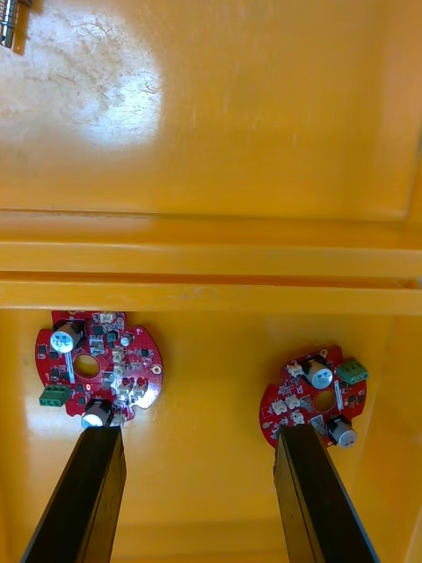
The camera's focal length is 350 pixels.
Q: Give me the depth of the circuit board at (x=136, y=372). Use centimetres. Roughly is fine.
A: 24 cm
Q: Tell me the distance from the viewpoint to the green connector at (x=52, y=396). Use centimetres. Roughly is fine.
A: 24 cm
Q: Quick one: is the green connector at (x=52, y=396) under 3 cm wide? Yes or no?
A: yes
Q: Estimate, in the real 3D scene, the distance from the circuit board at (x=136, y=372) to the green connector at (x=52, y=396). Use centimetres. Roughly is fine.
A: 6 cm
